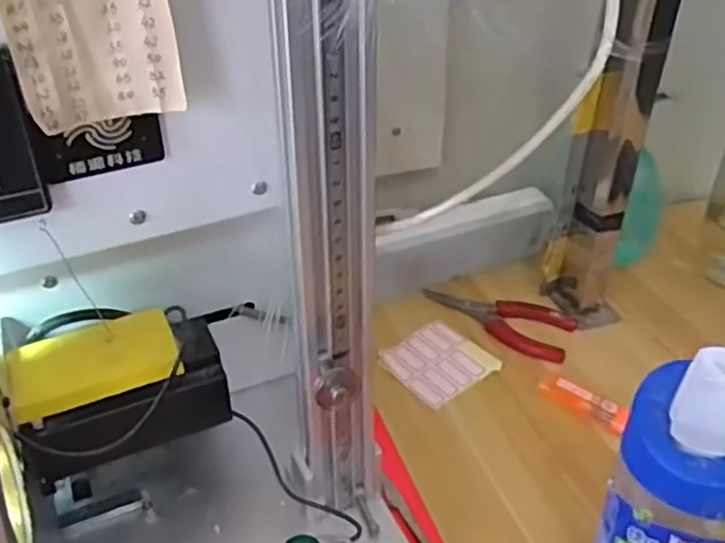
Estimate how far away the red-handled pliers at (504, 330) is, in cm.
60.7
